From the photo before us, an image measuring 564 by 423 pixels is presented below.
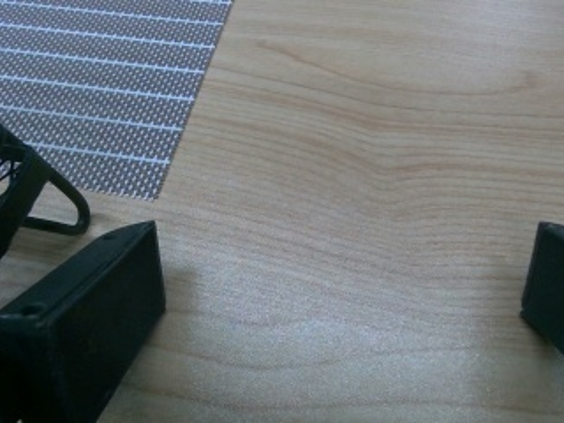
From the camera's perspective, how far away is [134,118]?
12.6 centimetres

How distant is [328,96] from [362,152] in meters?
0.025

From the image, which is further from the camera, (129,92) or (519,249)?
(129,92)

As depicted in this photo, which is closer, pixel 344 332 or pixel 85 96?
pixel 344 332

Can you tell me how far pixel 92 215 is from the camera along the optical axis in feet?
0.366

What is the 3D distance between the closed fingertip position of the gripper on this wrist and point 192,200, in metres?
0.044

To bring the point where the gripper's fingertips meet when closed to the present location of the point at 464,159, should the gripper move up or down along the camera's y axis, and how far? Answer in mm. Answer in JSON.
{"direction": "up", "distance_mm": 24}

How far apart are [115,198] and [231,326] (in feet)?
0.169

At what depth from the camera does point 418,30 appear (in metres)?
0.138

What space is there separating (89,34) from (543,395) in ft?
0.596

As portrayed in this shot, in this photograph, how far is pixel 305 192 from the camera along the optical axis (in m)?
0.111

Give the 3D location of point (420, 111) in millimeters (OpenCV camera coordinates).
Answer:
(45, -32, 121)

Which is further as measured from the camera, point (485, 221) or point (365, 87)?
point (365, 87)

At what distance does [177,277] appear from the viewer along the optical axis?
4.01 inches

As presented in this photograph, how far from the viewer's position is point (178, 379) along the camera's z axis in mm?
91

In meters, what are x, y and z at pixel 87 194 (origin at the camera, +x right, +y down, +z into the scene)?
(-0.056, -0.005, 0.115)

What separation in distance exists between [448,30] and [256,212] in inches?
3.96

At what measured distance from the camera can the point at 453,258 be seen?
0.325 feet

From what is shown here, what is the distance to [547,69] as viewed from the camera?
0.416 ft

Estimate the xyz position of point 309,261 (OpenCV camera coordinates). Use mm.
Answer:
(7, 13, 101)

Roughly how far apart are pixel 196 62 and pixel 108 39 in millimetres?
36

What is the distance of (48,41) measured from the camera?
14.6 centimetres

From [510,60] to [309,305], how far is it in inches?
4.41

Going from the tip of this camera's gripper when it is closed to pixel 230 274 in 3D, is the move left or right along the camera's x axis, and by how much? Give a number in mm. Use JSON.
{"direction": "left", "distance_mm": 30}

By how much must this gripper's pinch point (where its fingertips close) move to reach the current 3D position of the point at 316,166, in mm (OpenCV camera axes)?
(-6, -22, 3)
